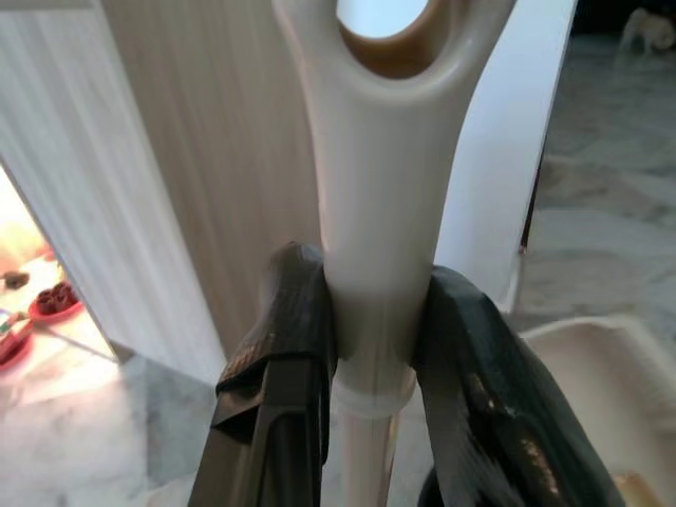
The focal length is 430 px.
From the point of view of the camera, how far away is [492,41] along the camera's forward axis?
0.198ft

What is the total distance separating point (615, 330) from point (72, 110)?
72.2 centimetres

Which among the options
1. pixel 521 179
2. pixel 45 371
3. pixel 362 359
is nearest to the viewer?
pixel 362 359

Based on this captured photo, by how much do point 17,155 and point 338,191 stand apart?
871 mm

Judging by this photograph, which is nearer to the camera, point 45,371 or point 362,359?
point 362,359

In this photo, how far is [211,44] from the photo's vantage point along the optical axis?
618 mm

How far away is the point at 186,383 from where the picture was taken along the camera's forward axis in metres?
1.03

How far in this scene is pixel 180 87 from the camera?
0.58m

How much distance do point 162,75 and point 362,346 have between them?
0.58 m

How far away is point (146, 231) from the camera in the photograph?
688 millimetres

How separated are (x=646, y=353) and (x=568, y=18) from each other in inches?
20.83

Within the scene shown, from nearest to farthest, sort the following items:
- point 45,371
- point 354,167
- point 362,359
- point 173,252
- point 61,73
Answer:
point 354,167
point 362,359
point 61,73
point 173,252
point 45,371

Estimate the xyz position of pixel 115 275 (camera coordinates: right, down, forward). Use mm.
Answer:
(-428, 46, 826)

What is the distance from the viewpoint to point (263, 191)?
32.01 inches

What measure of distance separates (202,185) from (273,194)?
0.650 ft

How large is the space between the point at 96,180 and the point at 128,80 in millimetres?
215

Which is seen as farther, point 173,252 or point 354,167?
point 173,252

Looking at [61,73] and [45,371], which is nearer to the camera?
[61,73]

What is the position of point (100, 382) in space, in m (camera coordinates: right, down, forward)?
(-0.583, 0.321, 1.055)

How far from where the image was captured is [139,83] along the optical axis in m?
0.53

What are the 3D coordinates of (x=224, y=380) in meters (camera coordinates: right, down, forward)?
(-0.018, 0.020, 0.068)

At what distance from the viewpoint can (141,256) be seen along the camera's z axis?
73.9 centimetres

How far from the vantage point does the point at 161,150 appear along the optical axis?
1.899 feet
